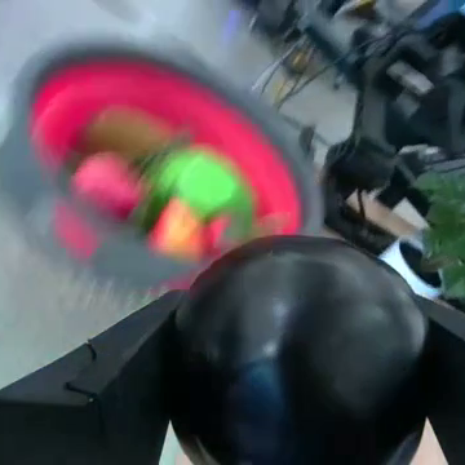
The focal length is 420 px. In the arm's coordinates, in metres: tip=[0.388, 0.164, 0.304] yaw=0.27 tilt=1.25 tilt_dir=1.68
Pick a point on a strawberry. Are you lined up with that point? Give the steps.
Strawberry: pixel (103, 187)
Where the gripper would land, going straight down: (294, 309)
Error right in the picture ≈ -0.063 m
Error up in the picture ≈ 0.094 m
Picture right, in the arm's axes = (cos(yaw), sin(yaw)) = (cos(0.27), sin(0.27)) = (0.964, 0.267)
Picture up, in the arm's axes = (-sin(yaw), cos(yaw)) = (-0.267, 0.964)
Move = error right · picture right + error up · picture up = -0.063 · (0.964, 0.267) + 0.094 · (-0.267, 0.964) = (-0.086, 0.074) m
Goal = tip + move = (0.388, 0.164) + (-0.086, 0.074) = (0.302, 0.238) m
Distance to move = √((-0.086)² + 0.074²) = 0.113 m
Lined up (within 0.02 m)? 0.113 ≥ 0.02, so no
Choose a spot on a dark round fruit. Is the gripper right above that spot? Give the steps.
Dark round fruit: pixel (289, 339)
Where the gripper would land, going straight down: (294, 309)
Error right in the picture ≈ -0.014 m
Error up in the picture ≈ -0.026 m
Picture right, in the arm's axes = (cos(yaw), sin(yaw)) = (cos(0.27), sin(0.27)) = (0.964, 0.267)
Picture up, in the arm's axes = (-sin(yaw), cos(yaw)) = (-0.267, 0.964)
Move = error right · picture right + error up · picture up = -0.014 · (0.964, 0.267) + (-0.026) · (-0.267, 0.964) = (-0.007, -0.029) m
Goal = tip + move = (0.388, 0.164) + (-0.007, -0.029) = (0.381, 0.135) m
Distance to move = √((-0.007)² + (-0.029)²) = 0.030 m
Lined up (within 0.02 m)? 0.030 ≥ 0.02, so no
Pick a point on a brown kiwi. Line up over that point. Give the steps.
Brown kiwi: pixel (129, 129)
Where the gripper would land, going straight down: (294, 309)
Error right in the picture ≈ -0.066 m
Error up in the picture ≈ 0.181 m
Picture right, in the arm's axes = (cos(yaw), sin(yaw)) = (cos(0.27), sin(0.27)) = (0.964, 0.267)
Picture up, in the arm's axes = (-sin(yaw), cos(yaw)) = (-0.267, 0.964)
Move = error right · picture right + error up · picture up = -0.066 · (0.964, 0.267) + 0.181 · (-0.267, 0.964) = (-0.112, 0.157) m
Goal = tip + move = (0.388, 0.164) + (-0.112, 0.157) = (0.276, 0.321) m
Distance to move = √((-0.112)² + 0.157²) = 0.193 m
Lined up before the move (within 0.02 m)? 0.193 ≥ 0.02, so no
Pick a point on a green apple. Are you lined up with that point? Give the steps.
Green apple: pixel (200, 181)
Where the gripper would land, going straight down: (294, 309)
Error right in the picture ≈ -0.016 m
Error up in the picture ≈ 0.137 m
Picture right, in the arm's axes = (cos(yaw), sin(yaw)) = (cos(0.27), sin(0.27)) = (0.964, 0.267)
Picture up, in the arm's axes = (-sin(yaw), cos(yaw)) = (-0.267, 0.964)
Move = error right · picture right + error up · picture up = -0.016 · (0.964, 0.267) + 0.137 · (-0.267, 0.964) = (-0.052, 0.128) m
Goal = tip + move = (0.388, 0.164) + (-0.052, 0.128) = (0.336, 0.292) m
Distance to move = √((-0.052)² + 0.128²) = 0.138 m
Lined up (within 0.02 m)? 0.138 ≥ 0.02, so no
